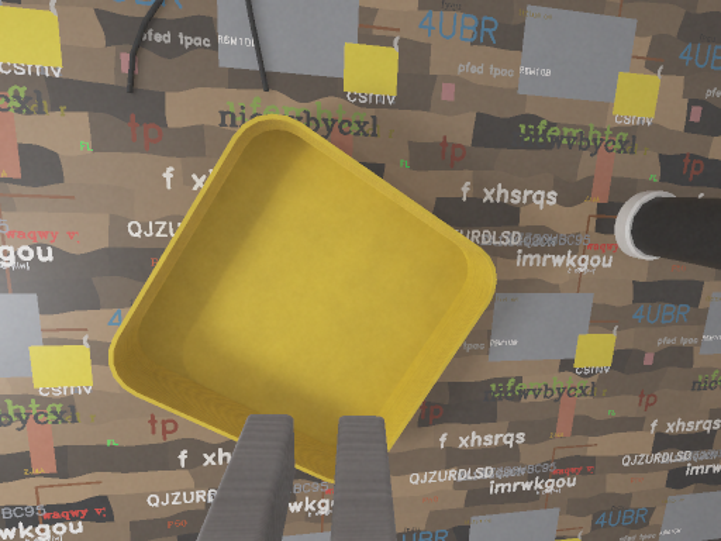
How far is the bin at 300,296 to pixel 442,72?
Roughly 307 mm.
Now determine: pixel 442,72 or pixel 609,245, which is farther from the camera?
Pixel 609,245.
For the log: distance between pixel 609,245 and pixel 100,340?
Roughly 644 mm.
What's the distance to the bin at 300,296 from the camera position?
Roughly 469 mm.
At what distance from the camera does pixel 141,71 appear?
Roughly 400 mm.
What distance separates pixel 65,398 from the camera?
Roughly 450 mm.
